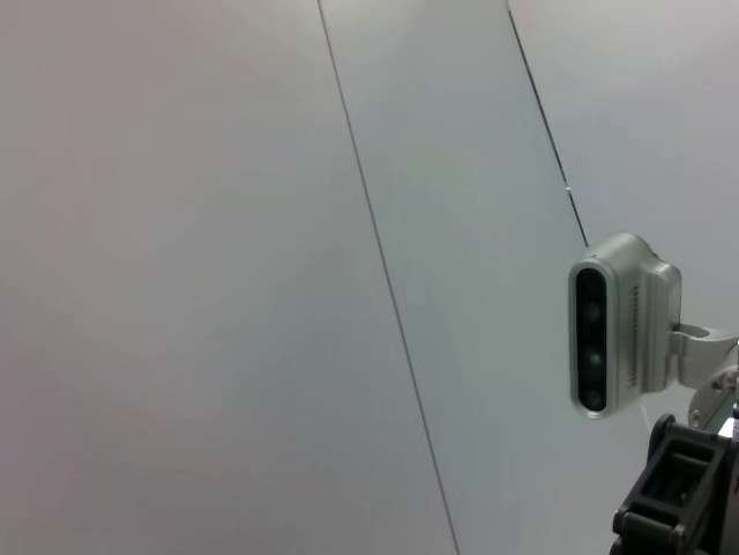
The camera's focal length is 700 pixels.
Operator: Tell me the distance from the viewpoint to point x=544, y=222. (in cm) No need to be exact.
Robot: I'd say 82 cm.
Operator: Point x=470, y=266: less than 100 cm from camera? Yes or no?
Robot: yes
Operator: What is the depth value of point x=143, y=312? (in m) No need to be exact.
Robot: The depth is 0.45 m.
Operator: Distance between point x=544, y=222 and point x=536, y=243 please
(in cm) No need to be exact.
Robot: Somewhere around 4 cm.
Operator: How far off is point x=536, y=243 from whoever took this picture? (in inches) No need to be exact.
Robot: I'd estimate 31 in.
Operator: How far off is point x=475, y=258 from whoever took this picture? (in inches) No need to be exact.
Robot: 28 in or so.
